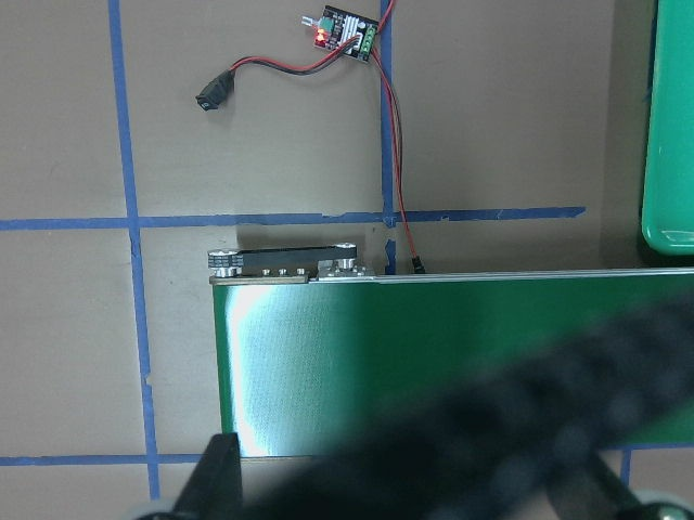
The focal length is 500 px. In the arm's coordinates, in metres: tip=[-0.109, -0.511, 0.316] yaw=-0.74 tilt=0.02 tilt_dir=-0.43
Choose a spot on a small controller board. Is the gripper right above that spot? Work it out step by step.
Small controller board: pixel (338, 26)
Going straight down, the gripper lands at: (360, 299)
Gap right in the picture ~ -0.014 m
Gap up in the picture ~ 0.234 m
Picture right, in the arm's axes = (cos(yaw), sin(yaw)) = (cos(-0.74), sin(-0.74)) = (0.738, -0.674)
Picture up, in the arm's axes = (-sin(yaw), cos(yaw)) = (0.674, 0.738)
Move = gap right * picture right + gap up * picture up = -0.014 * (0.738, -0.674) + 0.234 * (0.674, 0.738) = (0.147, 0.182) m
New position = tip + move = (-0.109, -0.511) + (0.147, 0.182) = (0.038, -0.329) m
Distance to move = sqrt(0.147**2 + 0.182**2) = 0.234 m
Lined up (within 0.02 m)? 0.234 >= 0.02, so no
